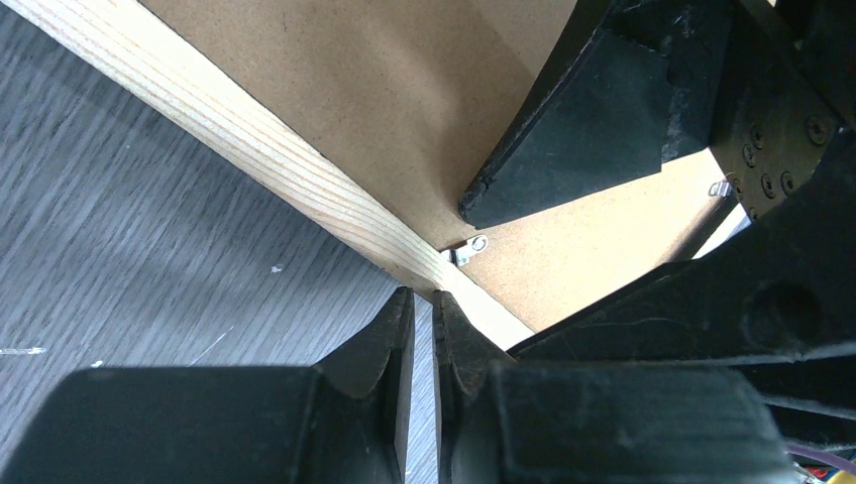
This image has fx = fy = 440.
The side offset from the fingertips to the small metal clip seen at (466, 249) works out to 1.7 cm to the right.
